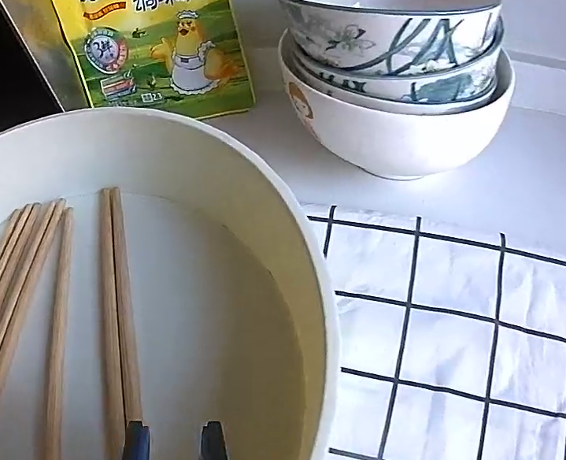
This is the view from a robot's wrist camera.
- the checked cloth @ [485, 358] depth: 21.7 centimeters
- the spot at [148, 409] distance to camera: 19.1 centimeters
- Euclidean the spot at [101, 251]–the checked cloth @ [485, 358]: 20.6 centimeters
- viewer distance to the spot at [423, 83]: 21.3 centimeters
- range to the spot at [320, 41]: 21.5 centimeters
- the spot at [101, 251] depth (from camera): 24.9 centimeters
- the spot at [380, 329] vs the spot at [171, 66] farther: The spot at [171, 66]
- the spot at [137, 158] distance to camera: 25.3 centimeters
